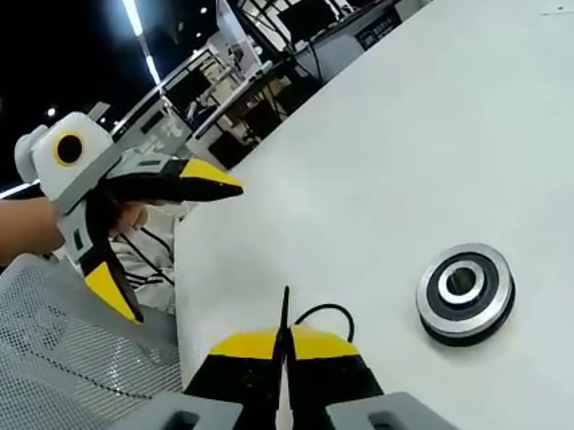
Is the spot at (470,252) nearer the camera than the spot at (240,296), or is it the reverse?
The spot at (470,252)
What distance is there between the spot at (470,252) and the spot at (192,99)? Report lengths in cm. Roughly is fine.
359 centimetres
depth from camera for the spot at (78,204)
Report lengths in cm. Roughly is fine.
19 centimetres
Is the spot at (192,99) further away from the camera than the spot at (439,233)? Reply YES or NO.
YES
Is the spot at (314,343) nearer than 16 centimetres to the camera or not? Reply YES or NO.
YES
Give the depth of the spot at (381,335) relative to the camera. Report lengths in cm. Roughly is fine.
12 centimetres
